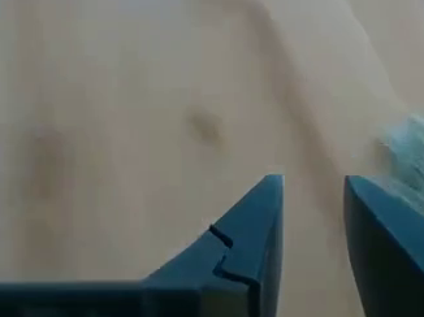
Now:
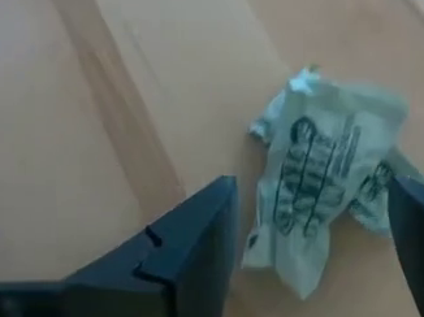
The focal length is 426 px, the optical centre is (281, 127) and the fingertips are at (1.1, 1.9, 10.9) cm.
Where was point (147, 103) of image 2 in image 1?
[319, 119]
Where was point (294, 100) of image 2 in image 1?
[415, 130]
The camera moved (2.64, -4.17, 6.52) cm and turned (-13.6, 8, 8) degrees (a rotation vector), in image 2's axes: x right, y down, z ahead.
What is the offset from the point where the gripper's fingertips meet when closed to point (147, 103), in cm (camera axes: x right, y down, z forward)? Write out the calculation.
In image 1: (319, 119)
Lens distortion: small
Corrected for the turn = (319, 119) rotated by (13.6, -8, -8) degrees = (251, 15)
Disparity in x = 251 − 147 = 104 px
Pixels from centre = 251 − 281 = -30 px
Depth = (focal length × move right − pixels from centre × move ahead) ÷ disparity = (426 × 2.64 − (-30) × 6.52) ÷ 104 = (1124.64 − (-195.6)) ÷ 104 = 1320.24 ÷ 104 = 12.7 cm
Right of the camera = (x − centre x) × depth ÷ focal length = (147 − 281) × 12.7 ÷ 426 = -4.0 cm
Down from the camera = (y − centre y) × depth ÷ focal length = (103 − 127) × 12.7 ÷ 426 = -0.7 cm
From the fingertips = (right, down, depth) − fingertips = (-4.0, -0.7, 12.7) − (1.1, 1.9, 10.9) = (-5.1, -2.6, 1.8) cm
Is that point where the fingertips would close? no
